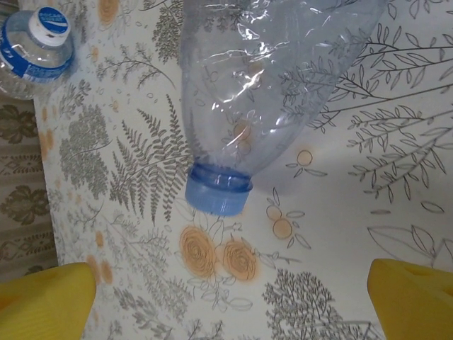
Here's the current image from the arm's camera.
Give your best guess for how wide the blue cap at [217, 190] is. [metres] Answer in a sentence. I'd put it at 0.029m.
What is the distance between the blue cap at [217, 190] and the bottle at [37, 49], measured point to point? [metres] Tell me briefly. About 0.279m, straight-line.
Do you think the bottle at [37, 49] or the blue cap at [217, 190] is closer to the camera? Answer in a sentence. The blue cap is closest.
